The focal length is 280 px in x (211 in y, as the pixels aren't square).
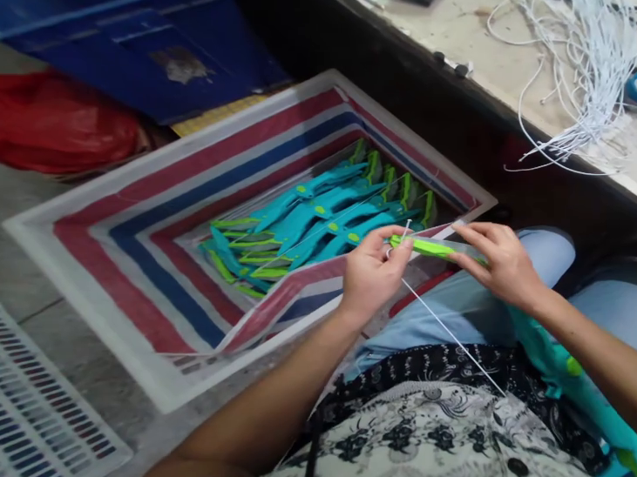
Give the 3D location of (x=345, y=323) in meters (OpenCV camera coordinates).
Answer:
(0.026, 0.106, 0.284)

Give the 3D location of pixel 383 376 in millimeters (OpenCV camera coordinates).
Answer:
(76, 223, 350)

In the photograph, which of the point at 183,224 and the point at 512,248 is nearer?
the point at 512,248

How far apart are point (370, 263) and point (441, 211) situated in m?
0.702

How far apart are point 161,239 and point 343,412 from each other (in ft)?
3.210

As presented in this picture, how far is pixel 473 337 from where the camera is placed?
34.6 centimetres

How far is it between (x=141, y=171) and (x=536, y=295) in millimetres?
885

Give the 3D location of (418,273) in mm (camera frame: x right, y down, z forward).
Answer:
(328, 168, 943)

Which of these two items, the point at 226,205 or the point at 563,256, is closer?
the point at 563,256

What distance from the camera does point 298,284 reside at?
81.6 cm

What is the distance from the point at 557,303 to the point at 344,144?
3.033ft

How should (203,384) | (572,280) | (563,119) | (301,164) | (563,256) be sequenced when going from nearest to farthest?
(563,119)
(563,256)
(572,280)
(203,384)
(301,164)

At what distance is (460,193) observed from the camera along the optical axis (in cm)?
60.2

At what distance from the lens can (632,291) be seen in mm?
272

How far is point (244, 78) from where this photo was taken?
2.850 feet

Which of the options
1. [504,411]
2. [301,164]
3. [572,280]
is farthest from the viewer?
[301,164]

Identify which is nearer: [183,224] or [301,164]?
[301,164]

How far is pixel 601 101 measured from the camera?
0.732 feet

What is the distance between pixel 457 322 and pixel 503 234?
0.182 metres

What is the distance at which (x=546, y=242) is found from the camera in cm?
33.9

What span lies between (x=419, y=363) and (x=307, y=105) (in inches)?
31.91

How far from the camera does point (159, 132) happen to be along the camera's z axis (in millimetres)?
1010

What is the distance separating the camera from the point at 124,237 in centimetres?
106.0
